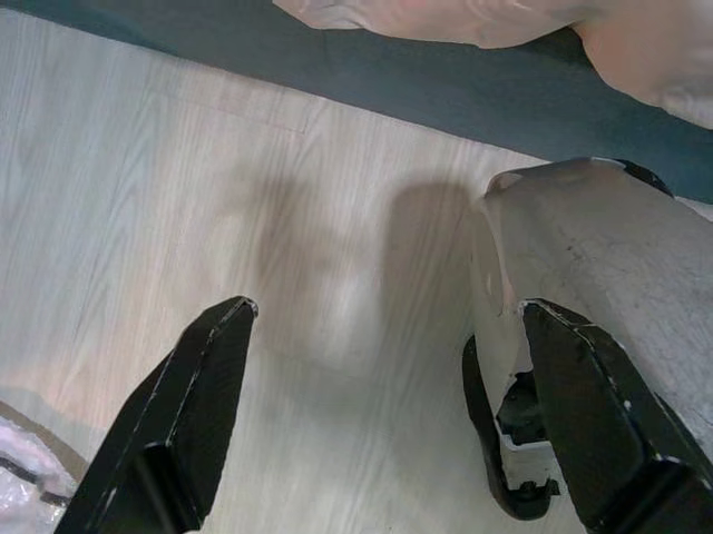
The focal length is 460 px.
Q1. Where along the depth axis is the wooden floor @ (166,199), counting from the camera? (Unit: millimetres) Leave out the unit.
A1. 517

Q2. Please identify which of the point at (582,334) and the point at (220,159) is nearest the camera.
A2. point at (582,334)

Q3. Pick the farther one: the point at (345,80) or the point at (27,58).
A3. point at (27,58)

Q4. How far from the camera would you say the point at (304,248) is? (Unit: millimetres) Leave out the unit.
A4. 502

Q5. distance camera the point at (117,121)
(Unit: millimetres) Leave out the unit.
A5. 525

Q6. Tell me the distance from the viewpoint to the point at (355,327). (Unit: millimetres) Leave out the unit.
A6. 500

